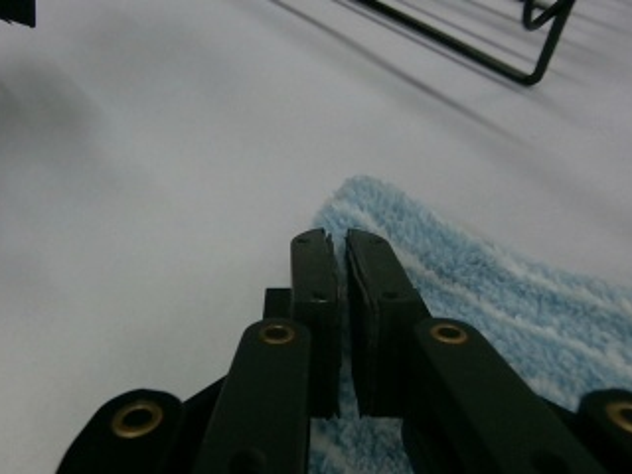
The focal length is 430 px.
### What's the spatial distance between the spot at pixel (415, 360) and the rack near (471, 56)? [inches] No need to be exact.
The distance is about 6 in.

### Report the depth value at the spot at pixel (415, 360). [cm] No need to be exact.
Around 7 cm.

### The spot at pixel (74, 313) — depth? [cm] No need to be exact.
It's roughly 15 cm from the lens.

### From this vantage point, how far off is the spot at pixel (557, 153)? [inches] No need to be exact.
I'd say 6 in.

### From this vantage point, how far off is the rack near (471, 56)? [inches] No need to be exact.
Somewhere near 7 in.

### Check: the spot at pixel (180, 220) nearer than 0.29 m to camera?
Yes

